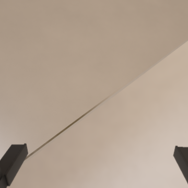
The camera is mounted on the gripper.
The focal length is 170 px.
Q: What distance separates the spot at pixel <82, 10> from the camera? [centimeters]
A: 29.1
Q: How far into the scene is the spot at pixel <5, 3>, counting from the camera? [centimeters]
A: 27.4
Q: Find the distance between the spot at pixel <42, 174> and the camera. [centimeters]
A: 89.2
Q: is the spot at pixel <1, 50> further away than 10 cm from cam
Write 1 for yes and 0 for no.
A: 1
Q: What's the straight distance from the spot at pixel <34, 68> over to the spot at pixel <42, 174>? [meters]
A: 0.804
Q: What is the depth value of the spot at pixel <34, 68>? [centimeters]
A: 24.5
